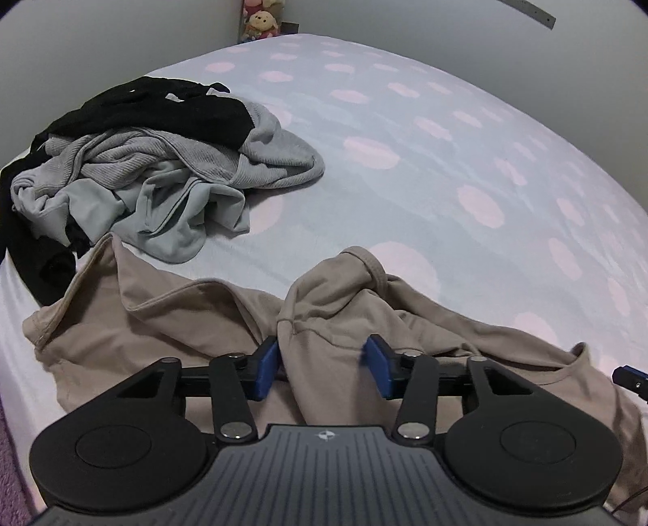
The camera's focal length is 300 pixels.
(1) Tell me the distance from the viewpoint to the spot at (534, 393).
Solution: Approx. 6.4 centimeters
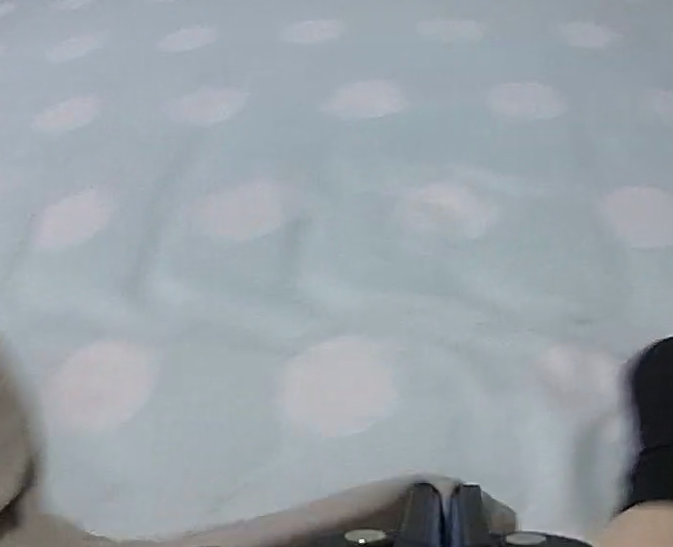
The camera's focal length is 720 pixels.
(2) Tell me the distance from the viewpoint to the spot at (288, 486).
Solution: Approx. 36.4 centimeters
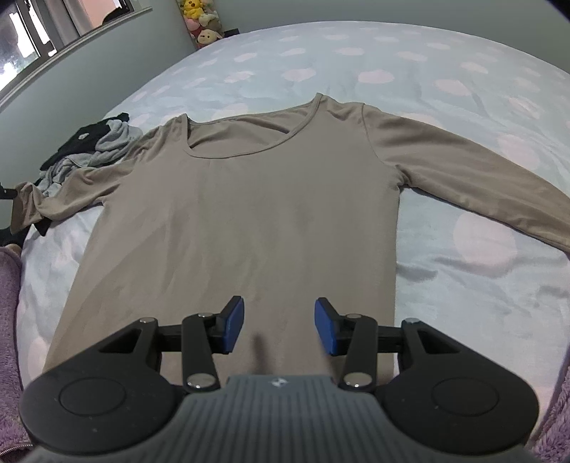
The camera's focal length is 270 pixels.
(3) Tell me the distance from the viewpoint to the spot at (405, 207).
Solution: Approx. 22.8 centimeters
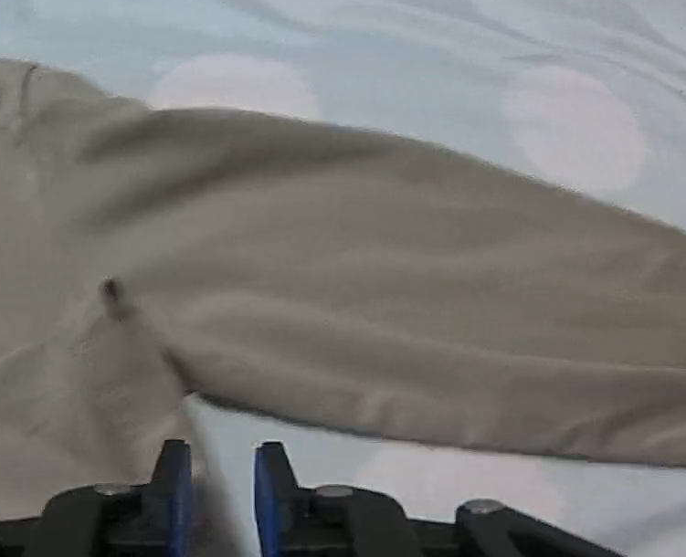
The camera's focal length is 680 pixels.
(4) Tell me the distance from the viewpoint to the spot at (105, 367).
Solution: Approx. 19.2 centimeters
